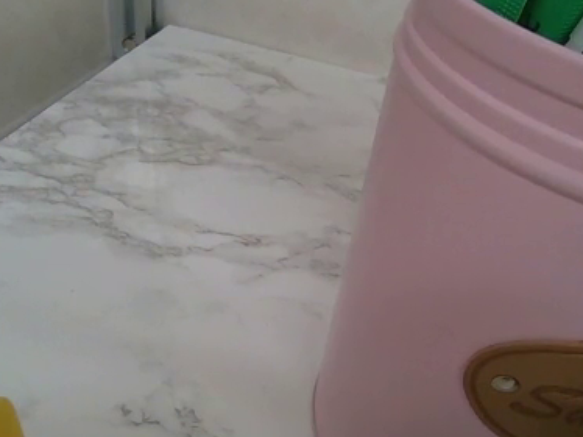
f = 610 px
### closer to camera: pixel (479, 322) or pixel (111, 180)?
pixel (479, 322)

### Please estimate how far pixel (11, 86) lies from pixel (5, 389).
26.7 cm

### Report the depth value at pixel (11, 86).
41.9 cm

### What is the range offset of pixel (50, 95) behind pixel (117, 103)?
8.0 cm

